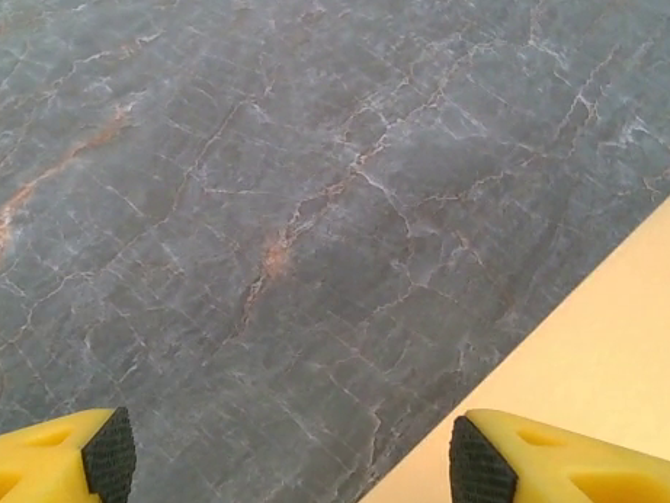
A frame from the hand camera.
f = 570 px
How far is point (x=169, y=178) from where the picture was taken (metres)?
0.249 metres
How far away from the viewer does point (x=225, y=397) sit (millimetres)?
210 millimetres
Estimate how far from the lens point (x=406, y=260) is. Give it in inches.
9.9 inches
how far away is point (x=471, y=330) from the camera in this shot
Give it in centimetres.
24.2 centimetres
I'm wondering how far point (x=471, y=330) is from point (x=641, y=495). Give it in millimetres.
170 millimetres
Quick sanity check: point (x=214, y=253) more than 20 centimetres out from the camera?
yes
